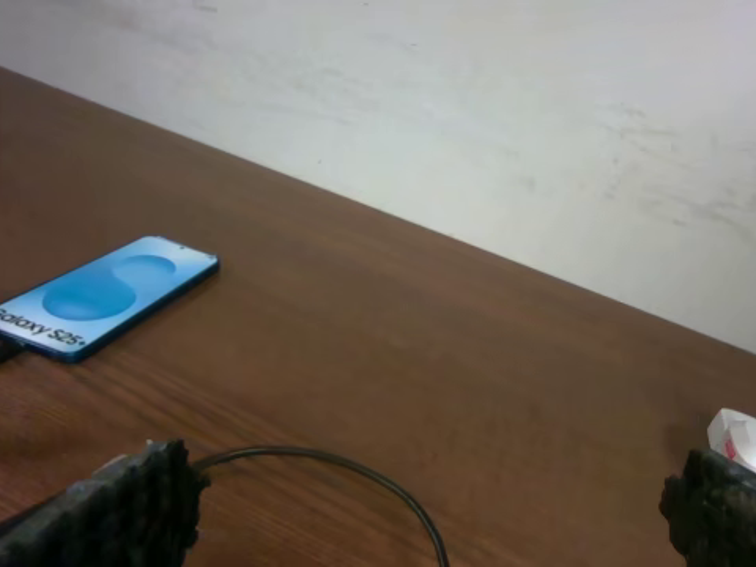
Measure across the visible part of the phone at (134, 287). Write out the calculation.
Actual span ≈ 15.5 cm
Endpoints: (18, 342), (208, 254)
Span in the image = sqrt((208 - 18)^2 + (342 - 254)^2) = 209 px
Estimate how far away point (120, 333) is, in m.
0.350
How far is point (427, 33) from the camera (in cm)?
56.6
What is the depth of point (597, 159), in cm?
56.3
